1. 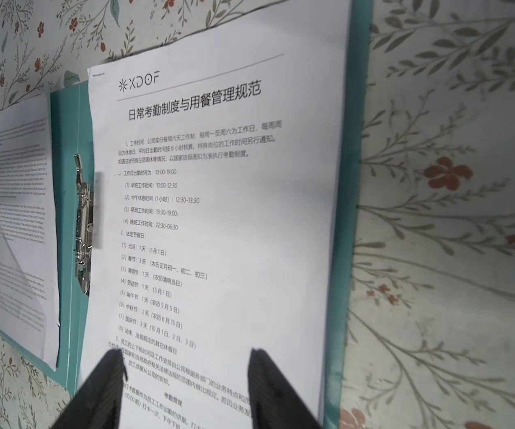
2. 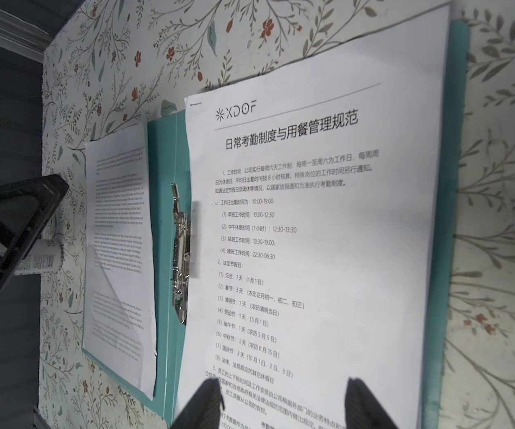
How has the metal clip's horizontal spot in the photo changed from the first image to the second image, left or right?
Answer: right
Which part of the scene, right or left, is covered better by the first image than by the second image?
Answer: right
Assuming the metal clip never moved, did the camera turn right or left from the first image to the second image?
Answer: left
